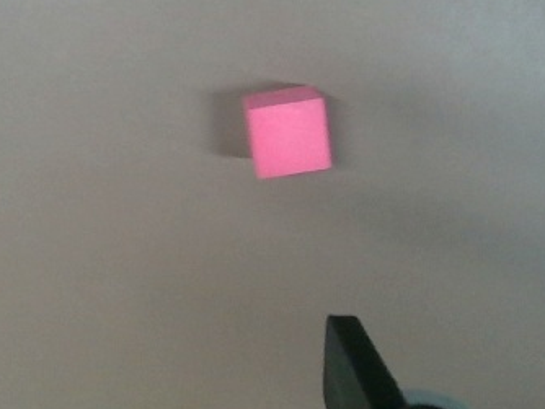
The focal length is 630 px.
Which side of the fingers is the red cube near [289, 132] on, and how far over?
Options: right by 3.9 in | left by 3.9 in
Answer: right by 3.9 in
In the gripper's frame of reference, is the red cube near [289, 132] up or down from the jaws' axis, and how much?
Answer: up by 0.6 in
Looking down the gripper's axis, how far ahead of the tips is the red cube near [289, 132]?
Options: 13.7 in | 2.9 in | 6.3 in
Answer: 13.7 in
